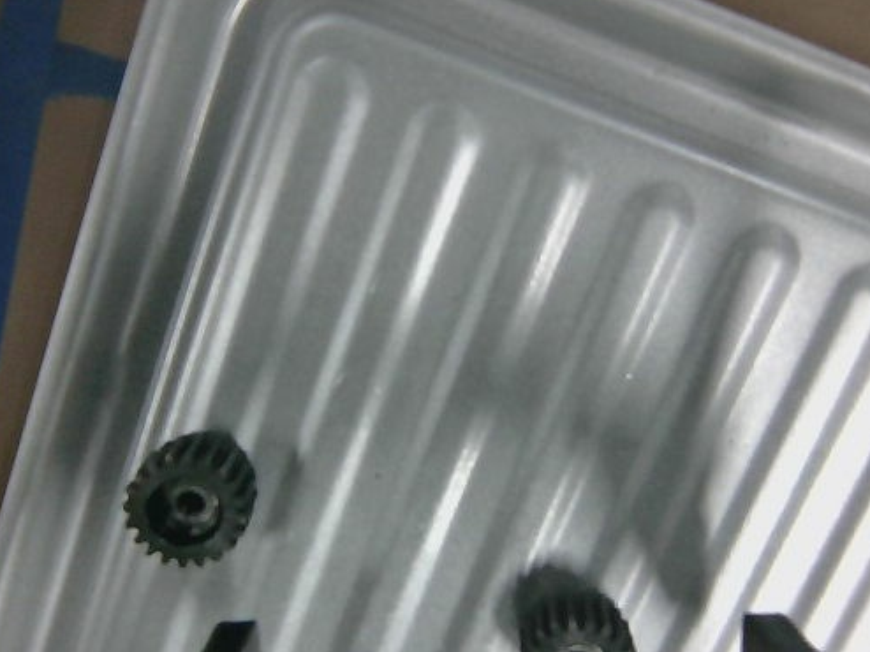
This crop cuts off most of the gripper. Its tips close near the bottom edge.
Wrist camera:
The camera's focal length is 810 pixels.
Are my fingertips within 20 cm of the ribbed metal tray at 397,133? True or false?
true
